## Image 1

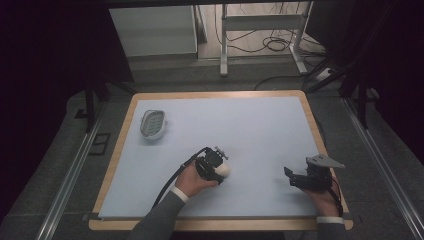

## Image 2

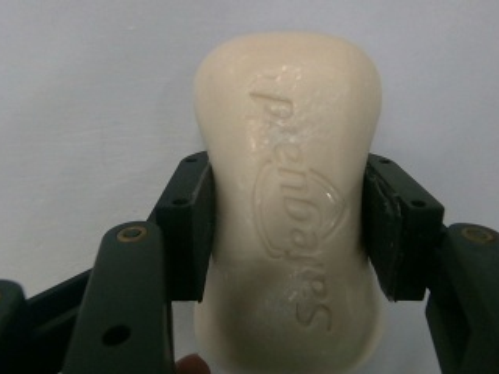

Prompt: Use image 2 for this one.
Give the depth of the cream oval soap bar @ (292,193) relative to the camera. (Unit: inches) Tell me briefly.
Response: 2.9 inches or so.

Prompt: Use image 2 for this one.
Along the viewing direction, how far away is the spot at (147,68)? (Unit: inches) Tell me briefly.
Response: Around 4.5 inches.

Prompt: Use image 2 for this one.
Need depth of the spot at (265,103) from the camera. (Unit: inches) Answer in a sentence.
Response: It's 2.9 inches away.

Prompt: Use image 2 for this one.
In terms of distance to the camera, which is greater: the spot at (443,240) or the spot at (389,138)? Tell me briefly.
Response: The spot at (389,138), I'd say.

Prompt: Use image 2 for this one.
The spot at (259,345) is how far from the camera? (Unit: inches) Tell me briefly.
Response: Around 3.0 inches.

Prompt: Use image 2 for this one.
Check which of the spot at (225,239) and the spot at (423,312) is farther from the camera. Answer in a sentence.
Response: The spot at (423,312) is the more distant one.

